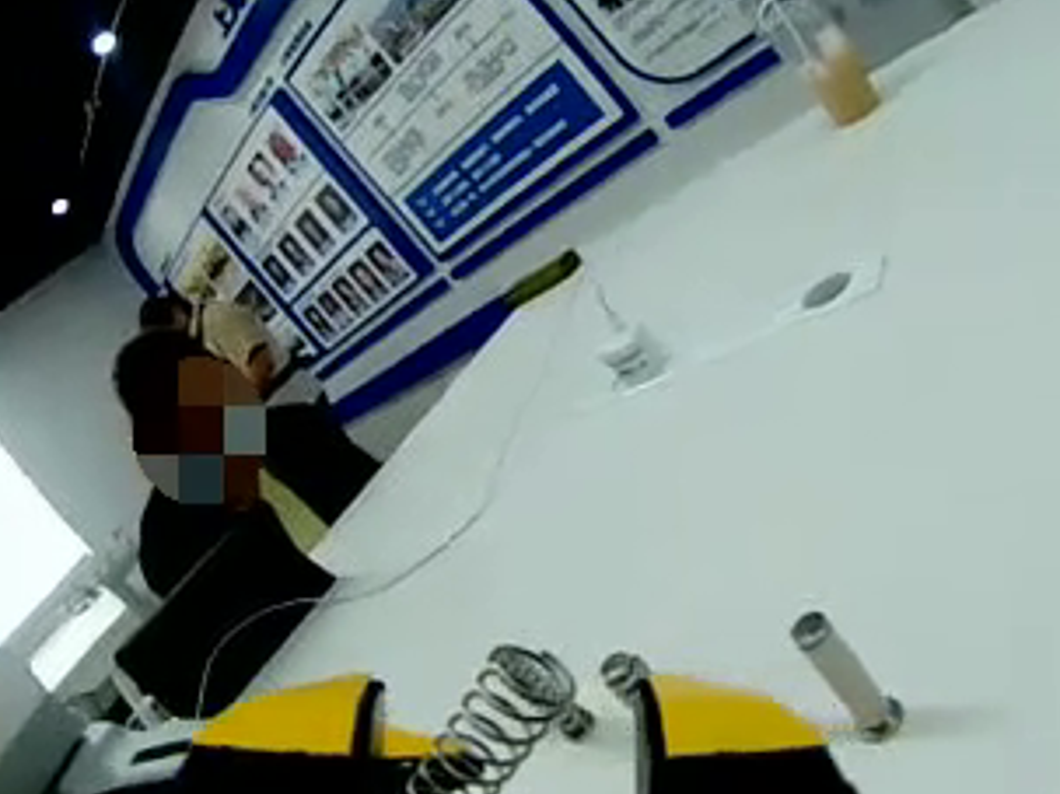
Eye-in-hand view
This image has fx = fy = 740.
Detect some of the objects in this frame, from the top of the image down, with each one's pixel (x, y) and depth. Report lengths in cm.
1. blue white poster board: [285, 229]; 359.5 cm
2. metal cylinder: [876, 715]; 19.0 cm

